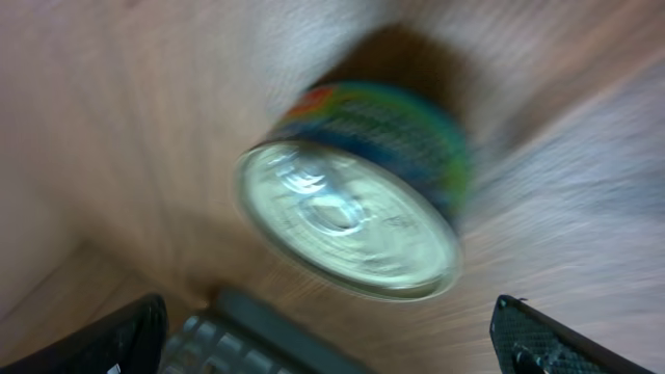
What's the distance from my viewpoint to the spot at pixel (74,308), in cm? 61.9 centimetres
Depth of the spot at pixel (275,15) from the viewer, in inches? 4.0 inches
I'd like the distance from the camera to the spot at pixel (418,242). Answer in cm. 9.4 centimetres
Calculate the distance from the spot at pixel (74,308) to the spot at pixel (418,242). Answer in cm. 75.4 centimetres
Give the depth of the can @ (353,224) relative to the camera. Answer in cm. 10.1 centimetres
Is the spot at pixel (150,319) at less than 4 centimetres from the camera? no
